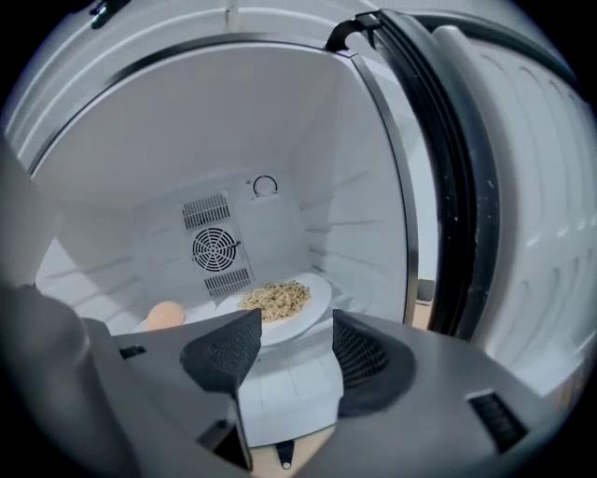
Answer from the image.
How far away from the viewer does the fan grille near column 214, row 247 sit?
1) 70.4cm
2) 23.8cm
3) 41.0cm
2
Tell me the distance from the camera to the spot at column 349, row 183.
1) 12.1cm
2) 26.5cm
3) 57.7cm
1
What is the distance between the camera and the spot at column 390, row 309?
1) 20.6cm
2) 11.5cm
2
Report the depth value at the spot at column 312, row 210.
1) 14.3cm
2) 21.1cm
2
